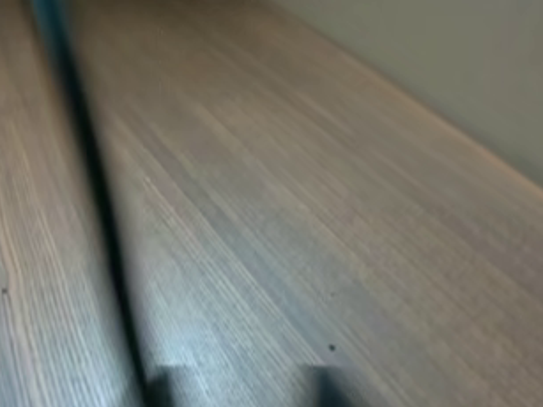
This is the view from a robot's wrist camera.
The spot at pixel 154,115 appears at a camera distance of 480mm.
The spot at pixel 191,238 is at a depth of 366mm.
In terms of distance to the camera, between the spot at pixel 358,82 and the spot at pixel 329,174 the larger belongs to the spot at pixel 358,82.
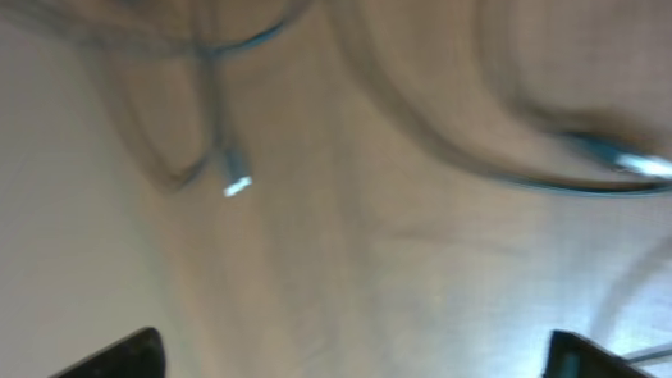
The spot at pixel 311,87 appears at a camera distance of 242mm.
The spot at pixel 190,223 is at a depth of 391mm.
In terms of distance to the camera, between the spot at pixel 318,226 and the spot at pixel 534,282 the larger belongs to the spot at pixel 318,226.
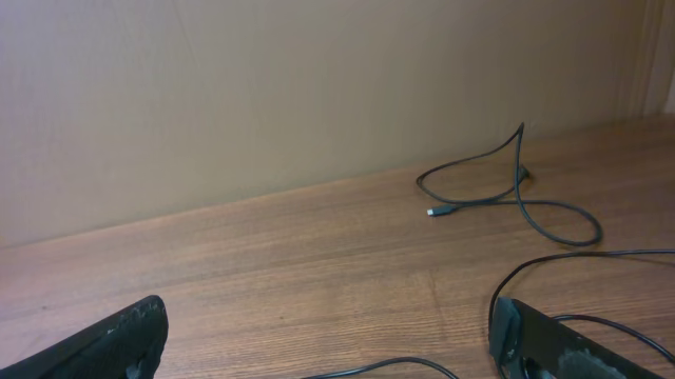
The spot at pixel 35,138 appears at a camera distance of 614mm.
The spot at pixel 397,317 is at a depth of 320mm.
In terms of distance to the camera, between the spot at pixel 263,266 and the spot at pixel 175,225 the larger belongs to the spot at pixel 175,225.
